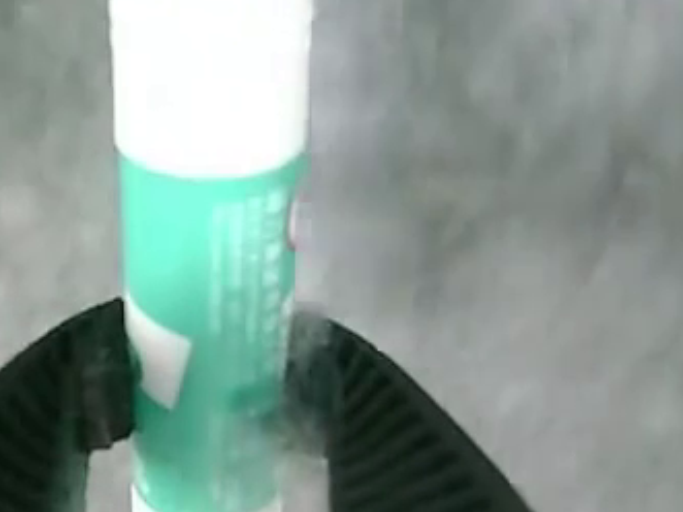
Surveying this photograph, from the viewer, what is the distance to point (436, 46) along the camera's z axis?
152 millimetres

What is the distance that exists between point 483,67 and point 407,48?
0.013 meters

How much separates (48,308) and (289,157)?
86 millimetres

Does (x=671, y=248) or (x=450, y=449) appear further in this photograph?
(x=671, y=248)

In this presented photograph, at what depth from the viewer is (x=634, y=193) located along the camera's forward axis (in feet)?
0.550

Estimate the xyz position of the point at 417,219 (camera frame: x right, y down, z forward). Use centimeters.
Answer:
(1.4, -0.7, 16.9)

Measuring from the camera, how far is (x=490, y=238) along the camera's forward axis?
17.1cm

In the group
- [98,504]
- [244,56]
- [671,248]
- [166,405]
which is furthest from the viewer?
[98,504]

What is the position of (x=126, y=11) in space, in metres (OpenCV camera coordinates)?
(-0.023, -0.026, 0.097)

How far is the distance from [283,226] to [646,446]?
11.8 centimetres

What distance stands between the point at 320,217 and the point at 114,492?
8.0cm

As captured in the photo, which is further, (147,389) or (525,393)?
(525,393)

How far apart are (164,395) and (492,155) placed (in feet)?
0.243

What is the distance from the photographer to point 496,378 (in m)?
0.187

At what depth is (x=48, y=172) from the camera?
0.160m

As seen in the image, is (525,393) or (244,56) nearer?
(244,56)

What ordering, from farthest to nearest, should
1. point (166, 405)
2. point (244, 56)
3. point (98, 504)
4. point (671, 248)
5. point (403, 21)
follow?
point (98, 504)
point (671, 248)
point (403, 21)
point (166, 405)
point (244, 56)

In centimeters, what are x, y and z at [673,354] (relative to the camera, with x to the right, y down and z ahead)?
(6.3, 1.8, 18.6)

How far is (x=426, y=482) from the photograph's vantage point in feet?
0.331

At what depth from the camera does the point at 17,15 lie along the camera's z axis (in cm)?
14.5

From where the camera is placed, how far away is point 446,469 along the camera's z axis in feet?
0.336

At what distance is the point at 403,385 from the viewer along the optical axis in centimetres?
11.7

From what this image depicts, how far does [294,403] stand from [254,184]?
34 millimetres
